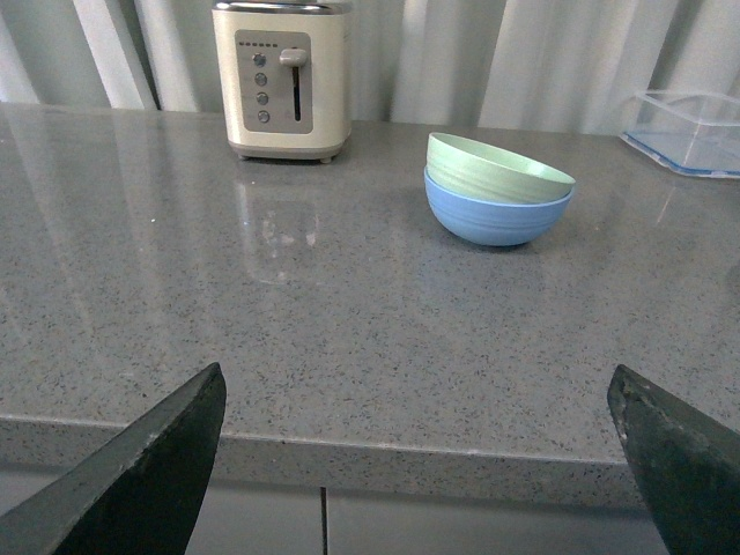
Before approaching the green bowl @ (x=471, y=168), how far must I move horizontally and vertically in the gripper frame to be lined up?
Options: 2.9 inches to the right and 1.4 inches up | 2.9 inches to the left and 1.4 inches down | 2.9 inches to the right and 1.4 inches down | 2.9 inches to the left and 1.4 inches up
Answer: 2.9 inches to the right and 1.4 inches down
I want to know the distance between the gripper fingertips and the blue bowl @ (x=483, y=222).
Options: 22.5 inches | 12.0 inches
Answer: 12.0 inches
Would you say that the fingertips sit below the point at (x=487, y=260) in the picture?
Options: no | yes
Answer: yes
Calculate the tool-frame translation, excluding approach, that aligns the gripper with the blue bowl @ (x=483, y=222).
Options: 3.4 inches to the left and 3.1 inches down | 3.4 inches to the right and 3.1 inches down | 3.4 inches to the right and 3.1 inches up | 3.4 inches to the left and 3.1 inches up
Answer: 3.4 inches to the right and 3.1 inches down
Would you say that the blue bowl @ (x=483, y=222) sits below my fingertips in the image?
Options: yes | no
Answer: no
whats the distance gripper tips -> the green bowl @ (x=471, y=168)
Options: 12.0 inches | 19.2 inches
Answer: 12.0 inches
